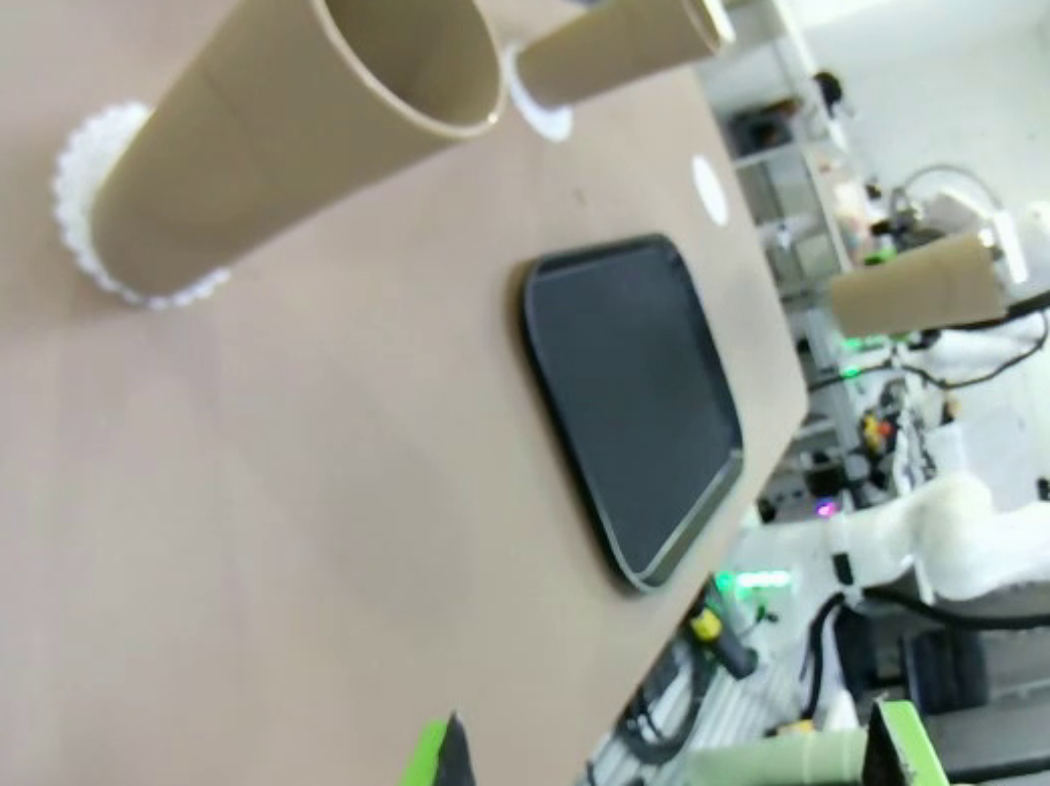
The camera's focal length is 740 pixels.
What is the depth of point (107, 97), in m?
0.236
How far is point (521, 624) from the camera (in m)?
0.425
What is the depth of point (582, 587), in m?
0.486
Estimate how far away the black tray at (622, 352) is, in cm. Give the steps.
Actual size: about 26.2 cm
Edge pixels: (587, 249), (689, 543)
Apparent size = sqrt((689 - 587)^2 + (543 - 249)^2) = 311 px
Distance = focal length * actual size / apparent size = 740 * 26.2 / 311 = 62.3 cm
